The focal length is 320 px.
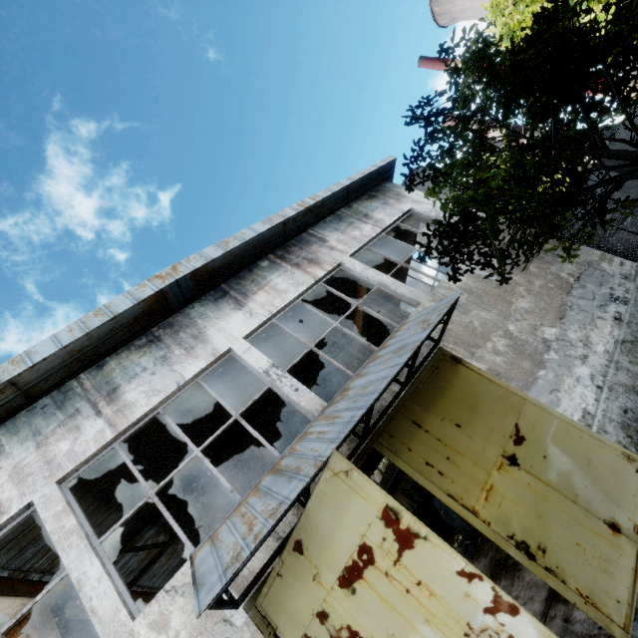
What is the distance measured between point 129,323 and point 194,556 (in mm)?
5064

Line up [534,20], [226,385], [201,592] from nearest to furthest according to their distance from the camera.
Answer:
1. [201,592]
2. [534,20]
3. [226,385]

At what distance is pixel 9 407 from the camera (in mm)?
6176

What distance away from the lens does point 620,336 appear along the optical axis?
738 cm

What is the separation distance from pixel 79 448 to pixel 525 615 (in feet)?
22.4

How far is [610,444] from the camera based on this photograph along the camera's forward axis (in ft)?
18.7

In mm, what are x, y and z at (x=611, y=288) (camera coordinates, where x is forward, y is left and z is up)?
(8469, -7767, 807)

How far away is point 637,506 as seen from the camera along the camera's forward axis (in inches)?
198

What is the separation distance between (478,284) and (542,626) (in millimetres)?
7449

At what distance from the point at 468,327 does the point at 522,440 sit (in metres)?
2.72

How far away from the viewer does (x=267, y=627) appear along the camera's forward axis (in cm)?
413

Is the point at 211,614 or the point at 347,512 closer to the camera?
the point at 347,512

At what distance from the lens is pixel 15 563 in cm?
800

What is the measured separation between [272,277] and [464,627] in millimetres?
7672

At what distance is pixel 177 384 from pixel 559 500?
23.4 ft

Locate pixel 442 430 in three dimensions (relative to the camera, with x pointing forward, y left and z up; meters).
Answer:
(5.90, -2.28, -2.06)

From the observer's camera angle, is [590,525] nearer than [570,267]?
Yes

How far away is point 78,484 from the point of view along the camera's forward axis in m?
8.40

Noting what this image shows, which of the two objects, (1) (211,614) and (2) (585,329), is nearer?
(1) (211,614)

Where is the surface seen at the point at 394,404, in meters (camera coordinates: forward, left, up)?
(6.30, -1.49, -1.68)

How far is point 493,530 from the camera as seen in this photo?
15.9 feet

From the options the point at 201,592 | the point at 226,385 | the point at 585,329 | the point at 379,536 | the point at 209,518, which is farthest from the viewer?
the point at 209,518

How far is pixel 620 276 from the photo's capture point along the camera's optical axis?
28.8ft
